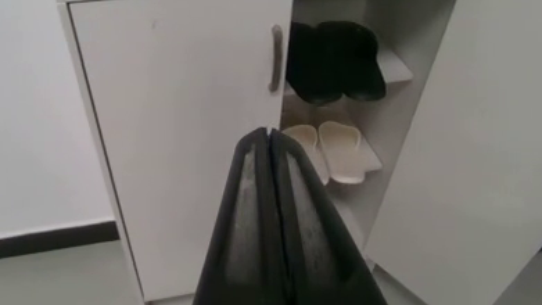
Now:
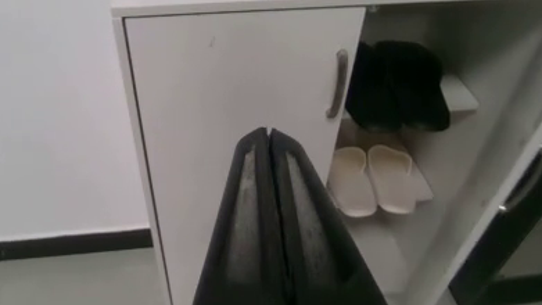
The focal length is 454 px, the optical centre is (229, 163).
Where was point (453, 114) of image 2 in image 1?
[390, 85]
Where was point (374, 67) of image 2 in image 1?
[314, 45]
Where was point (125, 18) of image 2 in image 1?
[69, 3]
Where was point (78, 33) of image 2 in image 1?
[30, 29]
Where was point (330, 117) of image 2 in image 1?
[272, 90]
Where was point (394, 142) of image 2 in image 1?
[343, 118]
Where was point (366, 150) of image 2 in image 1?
[317, 127]
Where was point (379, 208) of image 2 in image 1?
[331, 180]
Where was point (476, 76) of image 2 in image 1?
[407, 49]
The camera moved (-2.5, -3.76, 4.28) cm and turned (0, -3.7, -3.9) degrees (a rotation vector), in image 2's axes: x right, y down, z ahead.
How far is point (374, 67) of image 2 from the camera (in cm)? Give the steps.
Match in image 1: (314, 45)
Lens distortion: small
With the camera's turn undone = (314, 45) rotated by (0, 3.7, 3.9) degrees = (353, 50)
Parallax in x = 353 - 374 = -21 px
Pixels from centre = 353 - 229 = 124 px
Depth = (focal length · move right - pixels from centre · move ahead) / parallax = (454 · (-2.5) - 124 · 4.28) / (-21) = (-1135 - 530.72) / (-21) = -1665.72 / (-21) = 79.3 cm
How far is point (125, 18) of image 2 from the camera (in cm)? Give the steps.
Match in image 1: (69, 3)
Lens distortion: small
With the camera's turn undone = (69, 3) rotated by (0, 3.7, 3.9) degrees = (112, -3)
Parallax in y = -3 - 18 = -21 px
Pixels from centre = -3 - 163 = -166 px
Depth = (focal length · move down - pixels from centre · move ahead) / parallax = (454 · (-3.76) - (-166) · 4.28) / (-21) = (-1707.04 - (-710.48)) / (-21) = -996.56 / (-21) = 47.5 cm
